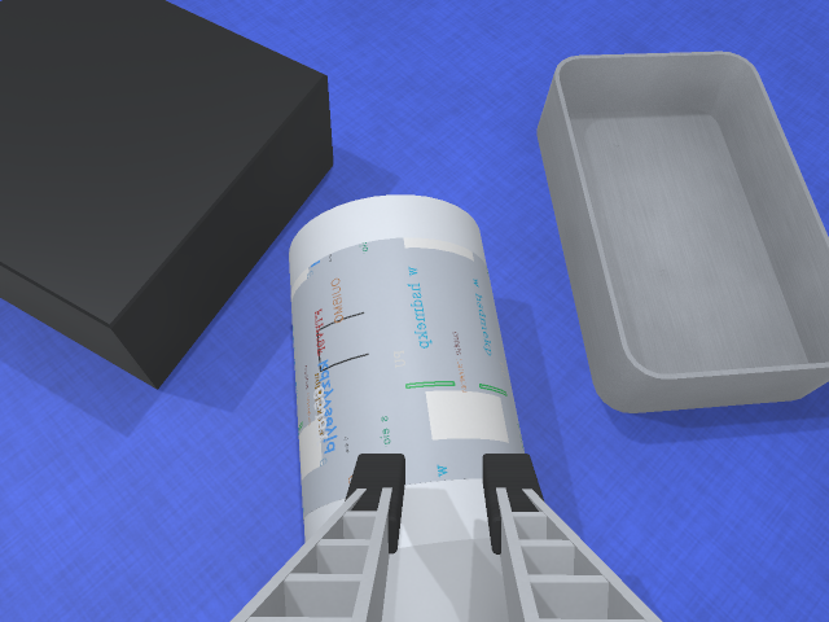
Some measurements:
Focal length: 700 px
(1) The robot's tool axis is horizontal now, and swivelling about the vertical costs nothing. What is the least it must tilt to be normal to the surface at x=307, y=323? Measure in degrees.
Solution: 33
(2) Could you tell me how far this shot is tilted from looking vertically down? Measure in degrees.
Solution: 27
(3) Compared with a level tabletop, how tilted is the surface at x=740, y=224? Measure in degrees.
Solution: 0
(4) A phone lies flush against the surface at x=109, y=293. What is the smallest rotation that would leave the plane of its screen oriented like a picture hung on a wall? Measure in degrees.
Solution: 90
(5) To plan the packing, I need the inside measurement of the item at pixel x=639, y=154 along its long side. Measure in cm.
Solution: 13.4
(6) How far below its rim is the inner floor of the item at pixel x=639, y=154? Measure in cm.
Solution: 3.1
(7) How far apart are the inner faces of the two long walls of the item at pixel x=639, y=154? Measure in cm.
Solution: 8.0
